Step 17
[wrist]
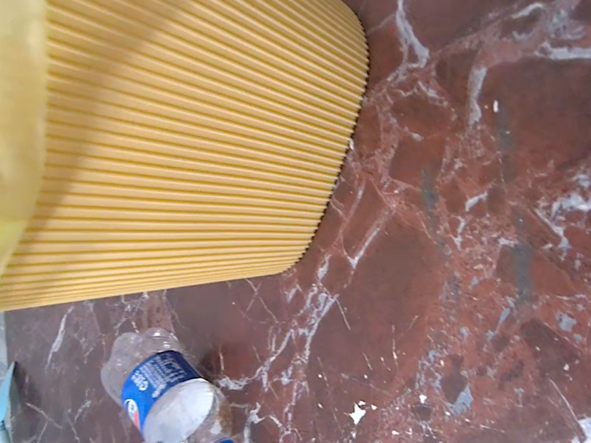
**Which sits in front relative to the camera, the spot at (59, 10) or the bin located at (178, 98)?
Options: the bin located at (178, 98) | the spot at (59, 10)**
the spot at (59, 10)

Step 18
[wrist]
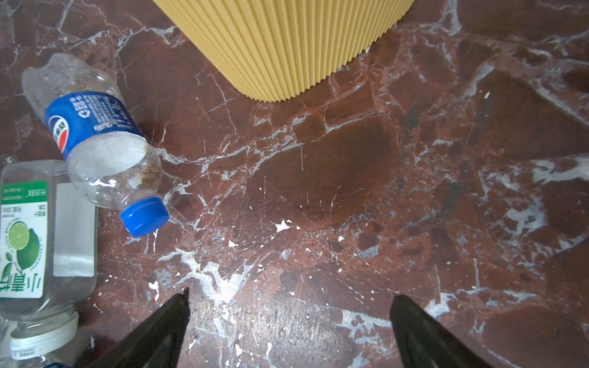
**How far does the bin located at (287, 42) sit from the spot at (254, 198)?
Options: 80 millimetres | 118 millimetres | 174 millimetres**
118 millimetres

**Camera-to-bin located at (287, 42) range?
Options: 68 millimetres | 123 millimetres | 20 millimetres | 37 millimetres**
123 millimetres

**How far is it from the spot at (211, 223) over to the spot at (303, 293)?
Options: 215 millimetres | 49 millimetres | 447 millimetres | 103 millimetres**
103 millimetres

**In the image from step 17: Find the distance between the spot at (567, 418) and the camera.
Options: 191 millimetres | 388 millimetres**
191 millimetres

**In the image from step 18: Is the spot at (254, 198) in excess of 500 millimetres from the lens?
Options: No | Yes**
No

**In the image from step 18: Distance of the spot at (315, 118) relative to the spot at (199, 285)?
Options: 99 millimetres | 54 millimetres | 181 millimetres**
181 millimetres

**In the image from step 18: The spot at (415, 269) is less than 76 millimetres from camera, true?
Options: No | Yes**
No

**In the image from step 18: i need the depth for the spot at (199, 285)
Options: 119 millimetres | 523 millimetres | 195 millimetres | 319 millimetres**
195 millimetres

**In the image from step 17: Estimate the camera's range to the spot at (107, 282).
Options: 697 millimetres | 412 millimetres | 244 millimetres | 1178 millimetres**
244 millimetres

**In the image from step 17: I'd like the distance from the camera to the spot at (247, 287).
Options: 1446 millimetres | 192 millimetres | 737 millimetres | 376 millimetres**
376 millimetres

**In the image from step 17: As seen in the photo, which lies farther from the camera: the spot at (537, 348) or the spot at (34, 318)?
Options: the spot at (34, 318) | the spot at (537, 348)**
the spot at (34, 318)

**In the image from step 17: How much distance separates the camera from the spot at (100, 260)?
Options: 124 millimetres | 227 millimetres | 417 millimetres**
227 millimetres

